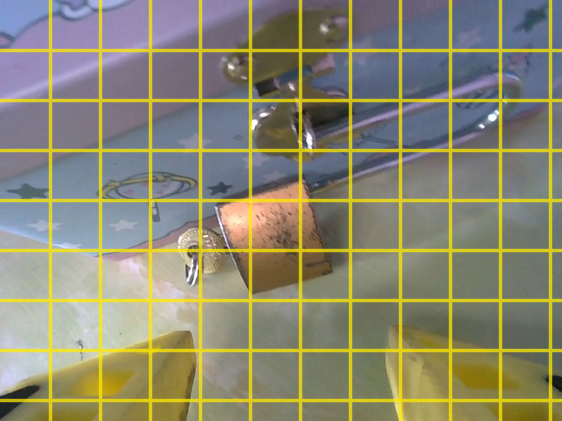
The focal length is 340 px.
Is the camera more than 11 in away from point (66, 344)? No.
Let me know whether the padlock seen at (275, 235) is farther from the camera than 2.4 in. Yes.
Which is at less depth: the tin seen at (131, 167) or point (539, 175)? The tin seen at (131, 167).
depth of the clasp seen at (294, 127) 3 in.
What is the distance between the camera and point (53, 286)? 5 in.
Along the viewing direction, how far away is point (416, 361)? 3 in.
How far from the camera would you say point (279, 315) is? 4 in.
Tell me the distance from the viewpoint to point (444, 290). 4 in.
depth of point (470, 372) 3 in.
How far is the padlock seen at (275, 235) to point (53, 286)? 3 in.
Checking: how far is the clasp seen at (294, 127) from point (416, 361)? 2 in.
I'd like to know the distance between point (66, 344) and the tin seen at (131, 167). 3 in.
